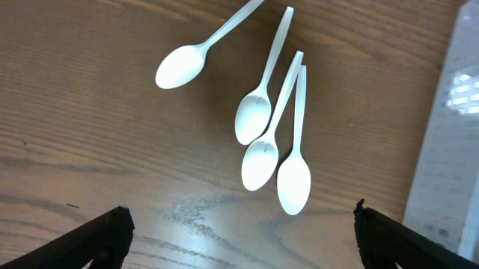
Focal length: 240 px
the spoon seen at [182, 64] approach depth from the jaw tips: 0.202 meters
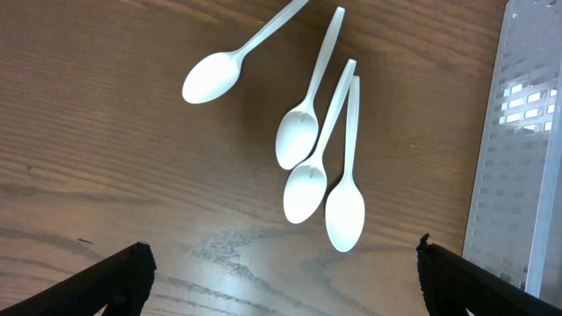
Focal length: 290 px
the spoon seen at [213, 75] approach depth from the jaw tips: 0.202 meters
